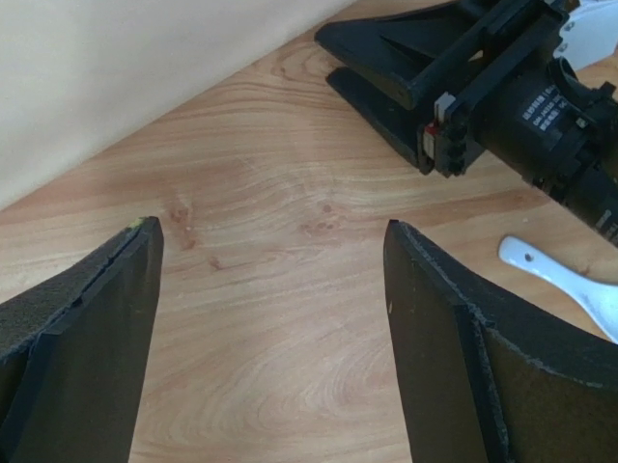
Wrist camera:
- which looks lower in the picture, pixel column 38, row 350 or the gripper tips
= pixel column 38, row 350
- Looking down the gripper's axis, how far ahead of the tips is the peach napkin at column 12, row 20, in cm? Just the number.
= 20.8
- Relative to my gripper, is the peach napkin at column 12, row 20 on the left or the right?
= left
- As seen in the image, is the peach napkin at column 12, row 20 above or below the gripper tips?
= above
